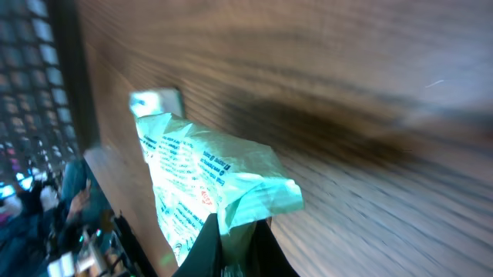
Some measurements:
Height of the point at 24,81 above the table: 95mm
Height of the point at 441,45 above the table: 0mm
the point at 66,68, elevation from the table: 34mm
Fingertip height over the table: 63mm
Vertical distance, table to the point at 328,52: 0mm
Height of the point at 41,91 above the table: 77mm
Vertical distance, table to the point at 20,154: 129mm
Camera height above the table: 115mm
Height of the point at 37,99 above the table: 85mm
